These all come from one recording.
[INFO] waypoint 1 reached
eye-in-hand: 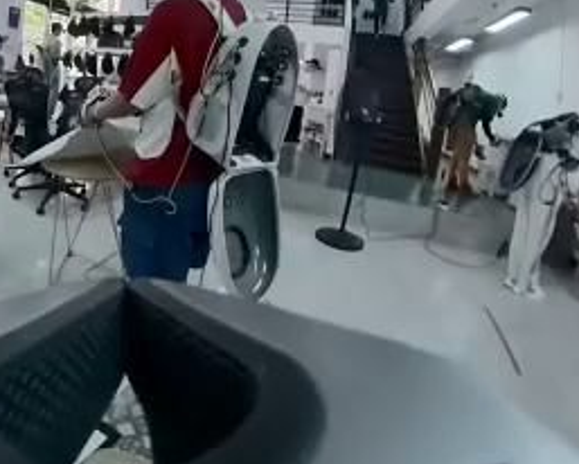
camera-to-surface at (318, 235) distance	3.12 meters.
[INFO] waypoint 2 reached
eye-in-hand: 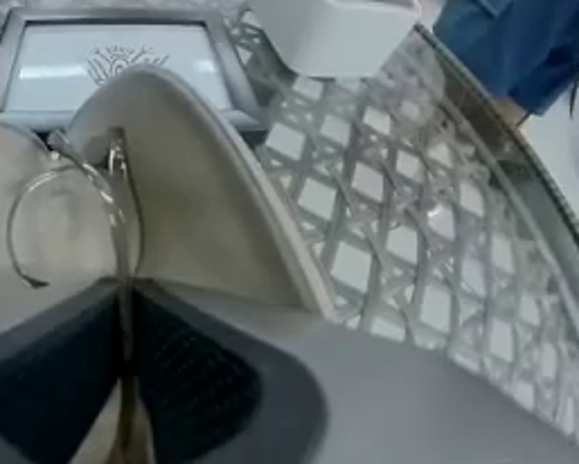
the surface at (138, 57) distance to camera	0.17 meters.
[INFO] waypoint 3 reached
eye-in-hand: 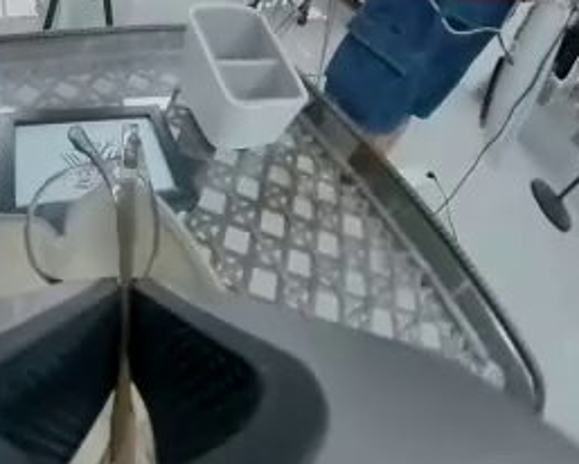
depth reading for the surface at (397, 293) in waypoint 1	2.52 meters.
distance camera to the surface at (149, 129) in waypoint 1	0.89 meters.
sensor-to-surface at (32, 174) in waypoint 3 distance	0.20 meters.
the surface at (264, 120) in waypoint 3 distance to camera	0.30 meters.
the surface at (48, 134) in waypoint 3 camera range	0.22 meters.
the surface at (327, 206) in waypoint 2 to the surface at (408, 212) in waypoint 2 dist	0.06 meters.
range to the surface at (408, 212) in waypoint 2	0.23 meters.
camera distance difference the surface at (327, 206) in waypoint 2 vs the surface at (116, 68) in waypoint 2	0.05 meters.
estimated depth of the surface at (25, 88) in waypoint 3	0.24 meters.
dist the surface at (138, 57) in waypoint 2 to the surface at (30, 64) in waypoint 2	0.07 meters.
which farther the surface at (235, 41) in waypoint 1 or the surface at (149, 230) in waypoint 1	The surface at (149, 230) in waypoint 1.
